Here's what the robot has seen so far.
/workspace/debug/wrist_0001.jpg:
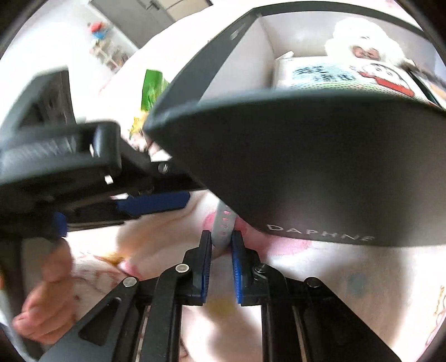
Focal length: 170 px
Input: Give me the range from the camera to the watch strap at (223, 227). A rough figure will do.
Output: 11 cm
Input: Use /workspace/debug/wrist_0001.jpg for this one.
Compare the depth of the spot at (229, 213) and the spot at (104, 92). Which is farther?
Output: the spot at (104, 92)
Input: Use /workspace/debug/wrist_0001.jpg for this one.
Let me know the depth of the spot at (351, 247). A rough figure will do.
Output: 8 cm
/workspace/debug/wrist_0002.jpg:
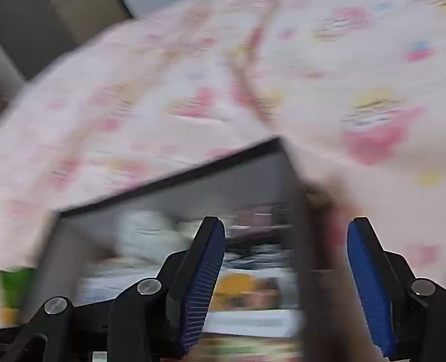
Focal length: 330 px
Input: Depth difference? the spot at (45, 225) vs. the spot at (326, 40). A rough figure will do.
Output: 14 cm
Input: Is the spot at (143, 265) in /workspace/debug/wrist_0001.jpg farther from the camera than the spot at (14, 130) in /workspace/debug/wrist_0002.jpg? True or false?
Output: false
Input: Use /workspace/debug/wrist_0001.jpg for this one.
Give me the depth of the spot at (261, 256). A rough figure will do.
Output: 10 cm
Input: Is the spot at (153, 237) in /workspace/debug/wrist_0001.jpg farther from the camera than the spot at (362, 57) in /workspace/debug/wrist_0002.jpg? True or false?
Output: false
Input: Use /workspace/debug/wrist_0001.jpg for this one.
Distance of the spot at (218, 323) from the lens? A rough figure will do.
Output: 9 cm
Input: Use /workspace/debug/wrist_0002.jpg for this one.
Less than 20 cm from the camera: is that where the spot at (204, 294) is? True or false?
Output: true
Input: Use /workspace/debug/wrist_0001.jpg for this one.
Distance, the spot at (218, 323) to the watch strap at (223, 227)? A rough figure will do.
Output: 7 cm
